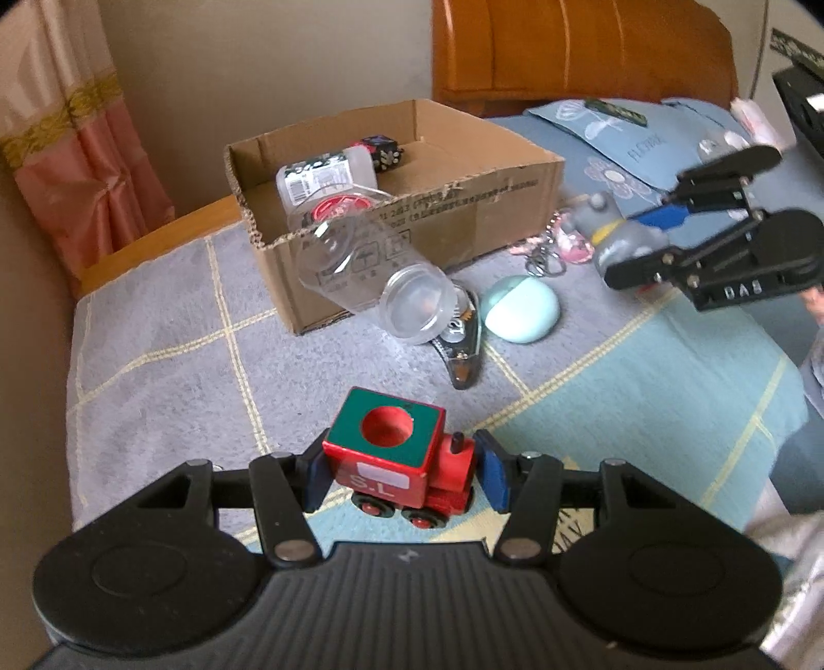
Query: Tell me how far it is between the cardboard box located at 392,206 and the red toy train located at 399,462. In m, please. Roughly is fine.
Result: About 0.16 m.
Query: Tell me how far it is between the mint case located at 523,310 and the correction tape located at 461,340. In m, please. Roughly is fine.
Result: About 0.05 m.
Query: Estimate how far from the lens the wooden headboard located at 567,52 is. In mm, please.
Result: About 727 mm.
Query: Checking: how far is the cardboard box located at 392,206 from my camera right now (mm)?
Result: About 224 mm.
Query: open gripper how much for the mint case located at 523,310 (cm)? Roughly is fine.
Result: About 5 cm.
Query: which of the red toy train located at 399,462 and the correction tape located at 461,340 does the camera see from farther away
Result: The correction tape.
